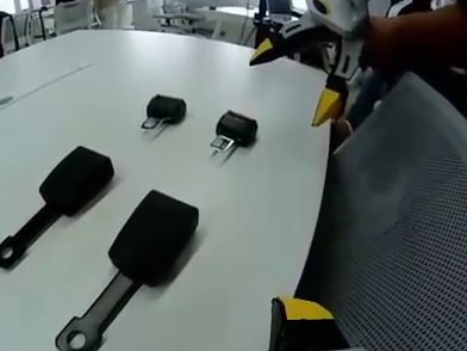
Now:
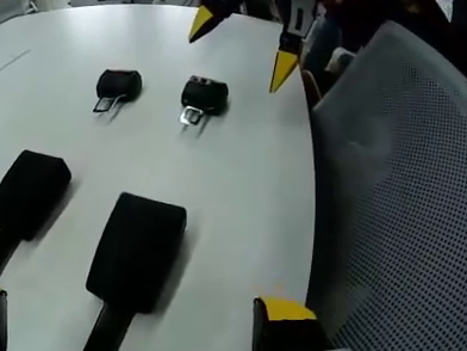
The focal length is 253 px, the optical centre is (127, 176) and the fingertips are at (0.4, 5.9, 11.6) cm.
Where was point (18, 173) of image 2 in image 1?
[70, 163]
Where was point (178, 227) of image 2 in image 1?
[190, 222]
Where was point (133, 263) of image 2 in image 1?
[149, 240]
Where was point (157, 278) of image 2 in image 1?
[167, 260]
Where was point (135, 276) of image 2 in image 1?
[149, 250]
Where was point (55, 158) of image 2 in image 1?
[103, 156]
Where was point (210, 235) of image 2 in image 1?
[217, 236]
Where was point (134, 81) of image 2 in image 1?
[179, 108]
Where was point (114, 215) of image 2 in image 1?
[141, 205]
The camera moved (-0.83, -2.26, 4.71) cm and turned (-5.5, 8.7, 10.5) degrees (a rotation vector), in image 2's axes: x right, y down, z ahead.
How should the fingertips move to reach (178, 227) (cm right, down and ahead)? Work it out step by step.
Same point in image 1: (190, 222)
Lens distortion: small
Without the rotation = (190, 222) rotated by (5.5, -8.7, -10.5) degrees = (155, 188)
Parallax in y = 188 - 227 = -39 px
Pixels from centre = 188 - 176 = 12 px
Depth = (focal length * move down - pixels from centre * move ahead) / parallax = (253 * (-2.26) - 12 * 4.71) / (-39) = (-571.78 - 56.52) / (-39) = -628.3 / (-39) = 16.1 cm
Right of the camera = (x - centre x) * depth / focal length = (178 - 127) * 16.1 / 253 = 3.2 cm
Down from the camera = (y - centre y) * depth / focal length = (227 - 176) * 16.1 / 253 = 3.2 cm
From the fingertips = (right, down, depth) - fingertips = (3.2, 3.2, 16.1) - (0.4, 5.9, 11.6) = (2.8, -2.7, 4.5) cm
Between the fingers? no
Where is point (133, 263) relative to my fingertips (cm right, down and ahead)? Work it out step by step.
Same point in image 1: (149, 240)
Lens distortion: small
Without the rotation = (149, 240) rotated by (5.5, -8.7, -10.5) degrees = (119, 213)
Parallax in y = 213 - 263 = -50 px
Pixels from centre = 213 - 176 = 37 px
Depth = (focal length * move down - pixels from centre * move ahead) / parallax = (253 * (-2.26) - 37 * 4.71) / (-50) = (-571.78 - 174.27) / (-50) = -746.05 / (-50) = 14.9 cm
Right of the camera ~ 0.4 cm
Down from the camera ~ 5.3 cm
From the fingertips = (right, down, depth) - fingertips = (0.4, 5.3, 14.9) - (0.4, 5.9, 11.6) = (0.0, -0.6, 3.3) cm
Between the fingers? no
